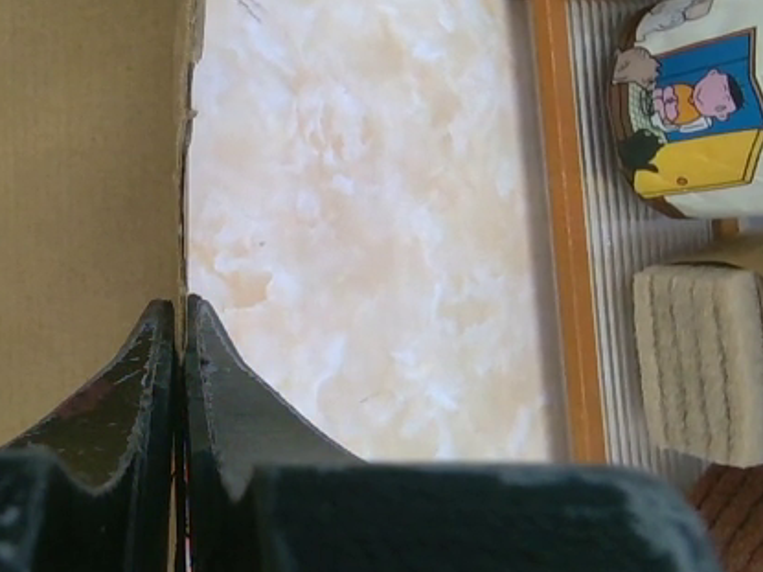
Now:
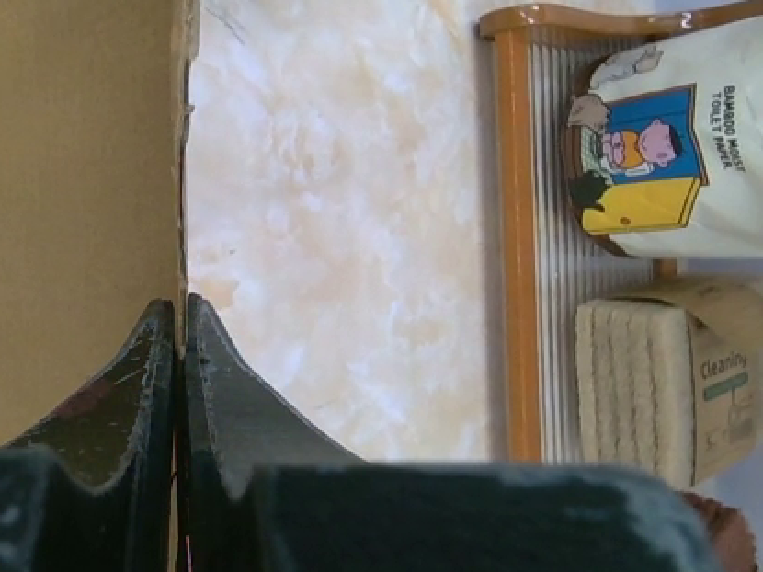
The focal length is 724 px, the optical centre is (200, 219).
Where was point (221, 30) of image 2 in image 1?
[235, 9]
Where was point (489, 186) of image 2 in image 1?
[532, 153]
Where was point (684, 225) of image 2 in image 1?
[749, 181]
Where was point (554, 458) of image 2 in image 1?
[616, 436]
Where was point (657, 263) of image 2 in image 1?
[716, 223]
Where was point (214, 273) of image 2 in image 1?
[244, 267]
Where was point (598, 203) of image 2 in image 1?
[651, 163]
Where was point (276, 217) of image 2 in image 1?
[307, 204]
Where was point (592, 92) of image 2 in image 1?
[639, 45]
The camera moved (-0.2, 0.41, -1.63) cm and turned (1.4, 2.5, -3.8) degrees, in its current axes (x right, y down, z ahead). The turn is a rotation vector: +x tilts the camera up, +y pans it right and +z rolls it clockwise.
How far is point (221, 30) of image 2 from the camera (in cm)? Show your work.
Same point in image 1: (235, 9)
Lens distortion: small
Without the rotation = (235, 9) rotated by (-1.4, -2.5, 3.8) degrees = (216, 30)
Disparity in x = 216 - 221 = -5 px, too small to triangulate
Depth by eye ~ 30.0 cm
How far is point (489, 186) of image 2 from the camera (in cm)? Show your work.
Same point in image 1: (532, 153)
Lens distortion: small
Without the rotation = (532, 153) rotated by (-1.4, -2.5, 3.8) degrees = (497, 193)
Disparity in x = 497 - 489 = 8 px, too small to triangulate
Depth by eye ~ 40.2 cm
